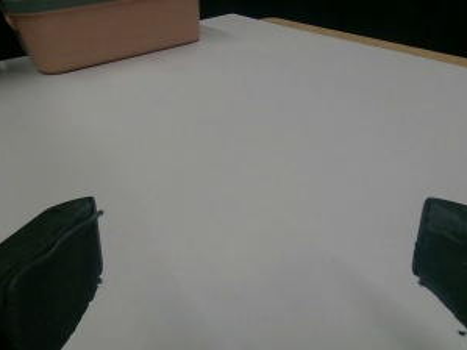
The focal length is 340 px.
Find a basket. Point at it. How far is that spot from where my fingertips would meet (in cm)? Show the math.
Where the fingertips would meet: at (254, 207), depth: about 11.2 cm
Basket: at (108, 30), depth: about 45.1 cm
Ahead = object depth - fingertip depth = 45.1 - 11.2 = 33.9 cm
Right of the fingertips: about -16.8 cm
Down from the fingertips: about -21.6 cm
Distance = sqrt(ahead^2 + right^2 + down^2) = sqrt(33.9^2 + (-16.8)^2 + (-21.6)^2) = 43.6 cm
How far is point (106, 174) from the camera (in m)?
0.267
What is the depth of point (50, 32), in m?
0.417
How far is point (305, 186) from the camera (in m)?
0.247
